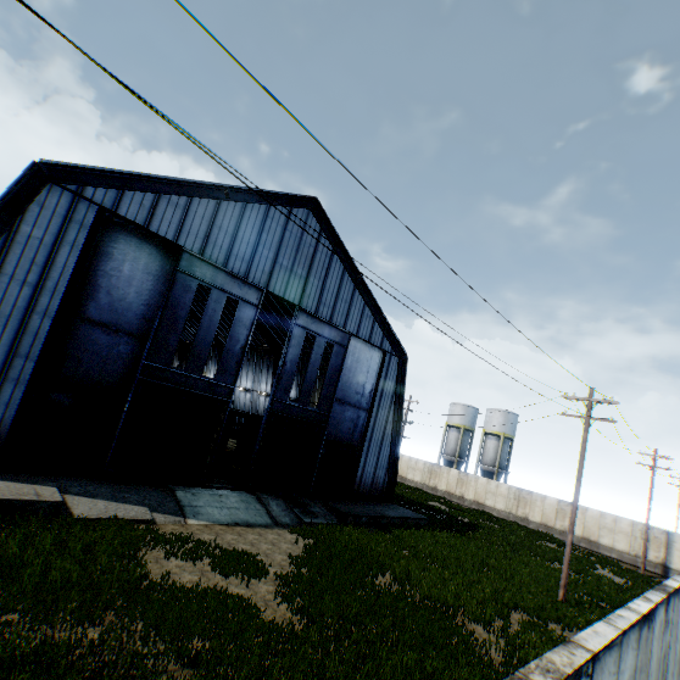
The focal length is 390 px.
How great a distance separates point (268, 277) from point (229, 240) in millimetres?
2767

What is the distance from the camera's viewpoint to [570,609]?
1605cm

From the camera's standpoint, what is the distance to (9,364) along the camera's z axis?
561 inches

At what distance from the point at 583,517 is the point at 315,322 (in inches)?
1298

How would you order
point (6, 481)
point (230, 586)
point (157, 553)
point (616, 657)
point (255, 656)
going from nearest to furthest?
1. point (616, 657)
2. point (255, 656)
3. point (230, 586)
4. point (157, 553)
5. point (6, 481)

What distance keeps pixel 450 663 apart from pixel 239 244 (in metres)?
18.7

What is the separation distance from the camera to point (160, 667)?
7104 millimetres

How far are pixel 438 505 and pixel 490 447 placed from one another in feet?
48.8

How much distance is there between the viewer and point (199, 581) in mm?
10757

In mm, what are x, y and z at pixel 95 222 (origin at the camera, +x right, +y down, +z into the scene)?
(-9684, -4645, 15927)

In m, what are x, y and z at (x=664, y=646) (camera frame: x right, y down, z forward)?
(5.82, 5.48, 6.61)

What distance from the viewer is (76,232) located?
616 inches

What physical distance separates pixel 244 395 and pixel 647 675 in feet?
144

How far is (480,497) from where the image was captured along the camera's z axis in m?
43.2

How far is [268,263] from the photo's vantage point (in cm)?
2154

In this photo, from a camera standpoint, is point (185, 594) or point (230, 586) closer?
point (185, 594)

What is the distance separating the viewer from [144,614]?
8.17 metres

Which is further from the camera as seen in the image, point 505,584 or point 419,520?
point 419,520

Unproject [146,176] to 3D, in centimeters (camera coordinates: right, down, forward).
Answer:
(-816, -692, 1705)

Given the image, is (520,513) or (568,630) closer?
(568,630)

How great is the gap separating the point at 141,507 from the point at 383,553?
10.4 metres

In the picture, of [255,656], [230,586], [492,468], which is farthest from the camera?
[492,468]

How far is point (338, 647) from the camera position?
8492 mm
